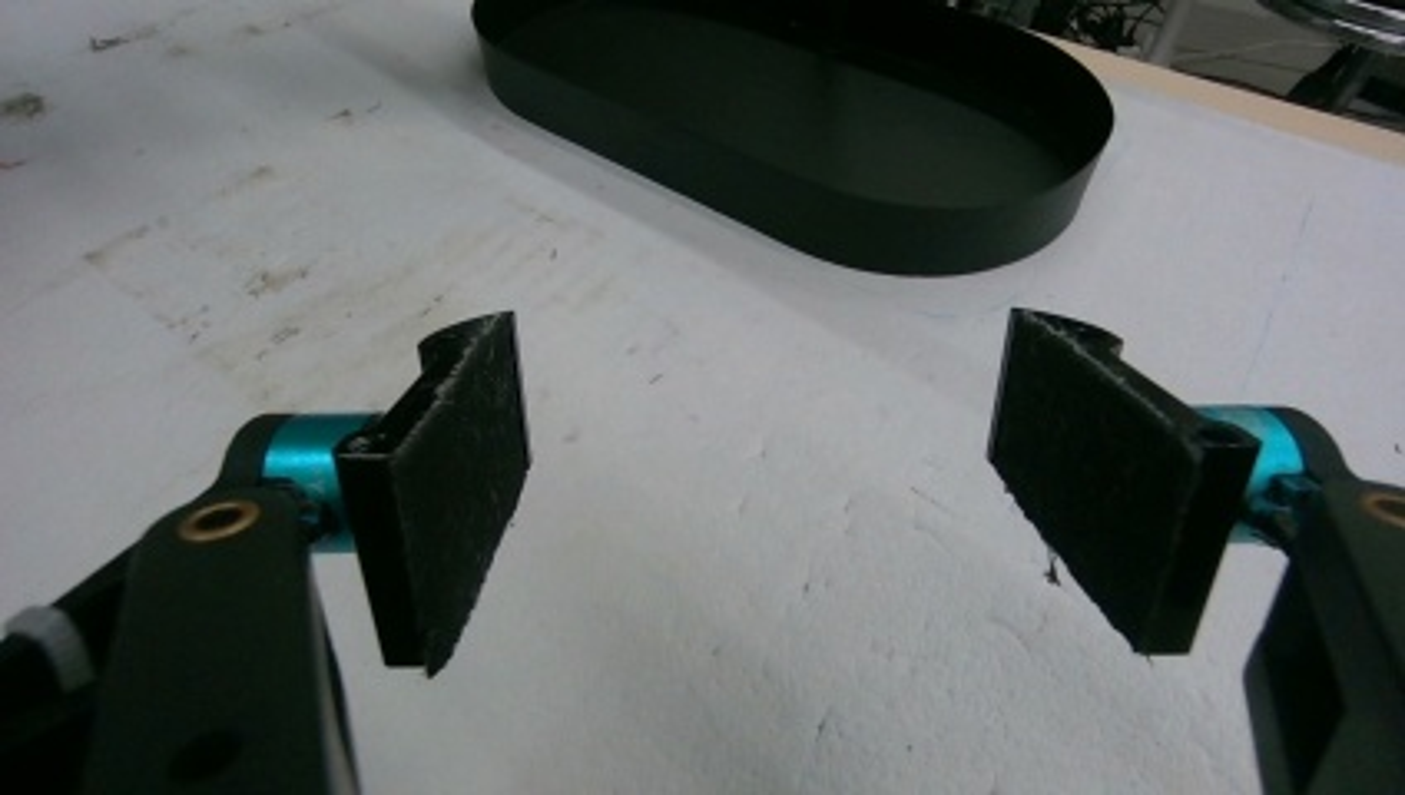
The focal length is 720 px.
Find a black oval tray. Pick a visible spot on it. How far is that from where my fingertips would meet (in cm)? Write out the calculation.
Where the fingertips would meet: at (758, 452), depth: about 11.2 cm
Black oval tray: at (879, 124), depth: about 31.7 cm
Forward = object depth - fingertip depth = 31.7 - 11.2 = 20.5 cm
Right of the fingertips: about 7.0 cm
Down from the fingertips: about -13.0 cm
Total distance = sqrt(forward^2 + right^2 + down^2) = sqrt(20.5^2 + 7.0^2 + (-13.0)^2) = 25.3 cm
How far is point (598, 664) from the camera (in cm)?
16.9
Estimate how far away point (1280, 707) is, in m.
0.068
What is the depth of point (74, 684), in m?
0.064
